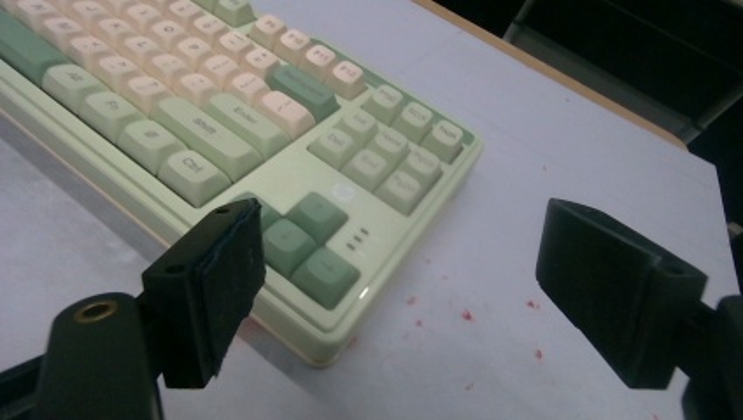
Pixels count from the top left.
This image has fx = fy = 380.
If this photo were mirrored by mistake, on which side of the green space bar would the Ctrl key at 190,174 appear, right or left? left
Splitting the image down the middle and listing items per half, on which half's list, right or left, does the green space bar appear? left
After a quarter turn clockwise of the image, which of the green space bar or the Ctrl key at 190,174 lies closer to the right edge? the green space bar
